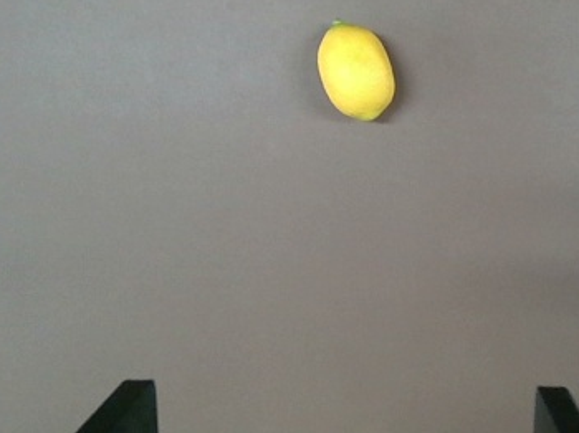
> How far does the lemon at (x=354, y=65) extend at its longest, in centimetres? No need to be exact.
Approximately 9 cm
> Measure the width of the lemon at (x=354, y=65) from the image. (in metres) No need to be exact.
Approximately 0.06 m
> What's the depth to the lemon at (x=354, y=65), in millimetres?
Approximately 533 mm
